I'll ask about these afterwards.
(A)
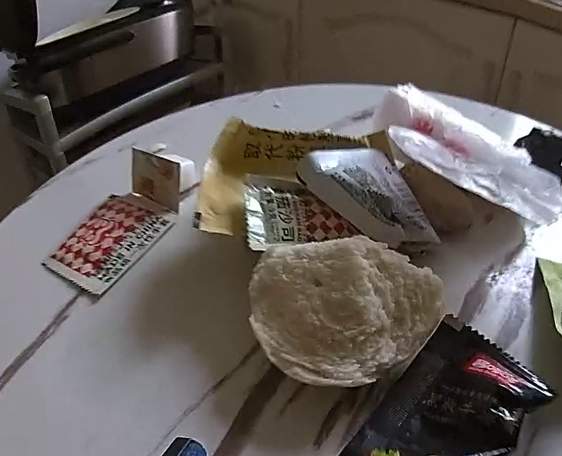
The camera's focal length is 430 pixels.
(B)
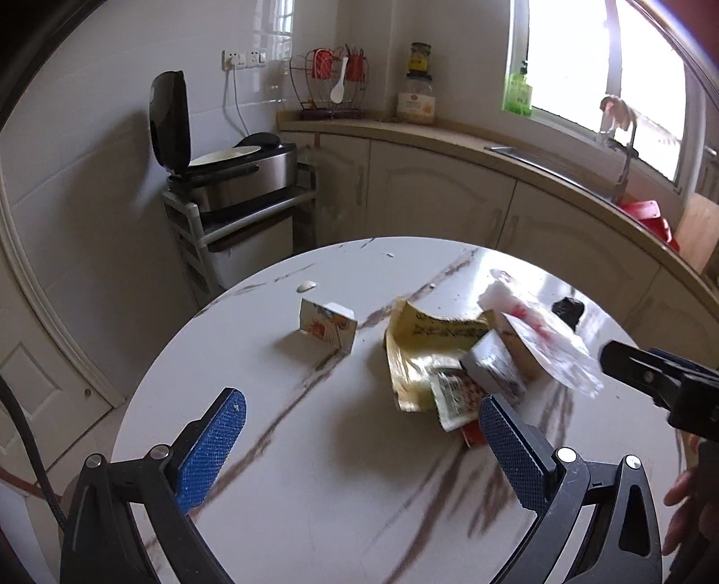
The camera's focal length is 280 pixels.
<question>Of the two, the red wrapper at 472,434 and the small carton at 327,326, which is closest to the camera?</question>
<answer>red wrapper</answer>
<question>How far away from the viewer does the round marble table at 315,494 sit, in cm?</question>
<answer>16.2</answer>
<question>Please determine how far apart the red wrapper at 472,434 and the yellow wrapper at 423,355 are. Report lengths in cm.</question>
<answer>7.9</answer>
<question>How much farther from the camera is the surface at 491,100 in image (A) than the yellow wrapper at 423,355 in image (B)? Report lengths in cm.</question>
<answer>49.0</answer>
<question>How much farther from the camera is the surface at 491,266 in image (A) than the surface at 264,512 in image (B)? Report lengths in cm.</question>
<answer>10.9</answer>
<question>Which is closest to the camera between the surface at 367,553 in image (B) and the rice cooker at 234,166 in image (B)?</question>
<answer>surface at 367,553 in image (B)</answer>
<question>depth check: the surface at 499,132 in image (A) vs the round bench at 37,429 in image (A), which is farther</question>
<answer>surface at 499,132 in image (A)</answer>
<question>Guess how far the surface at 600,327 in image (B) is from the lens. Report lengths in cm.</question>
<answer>29.0</answer>
